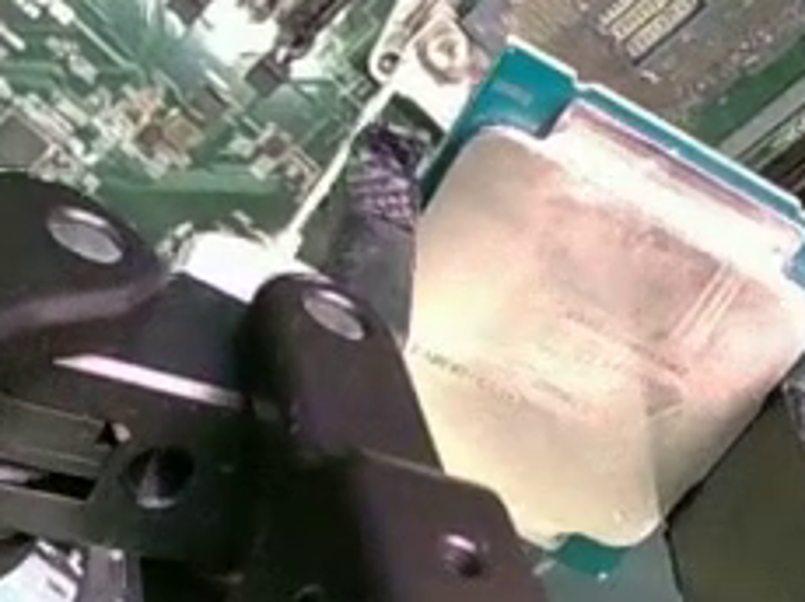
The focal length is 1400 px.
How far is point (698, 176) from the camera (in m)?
0.14
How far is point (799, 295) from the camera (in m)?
0.14
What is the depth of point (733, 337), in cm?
14.4
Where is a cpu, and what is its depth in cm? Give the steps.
Position in the image: (603, 330)
Endpoints: (417, 223), (748, 419)
Apparent size = sqrt((748 - 417)**2 + (419 - 223)**2) = 385 px
Real size ~ 4.2 cm
Distance from the camera = focal length * real size / apparent size = 1400 * 4.2 / 385 = 15.3 cm
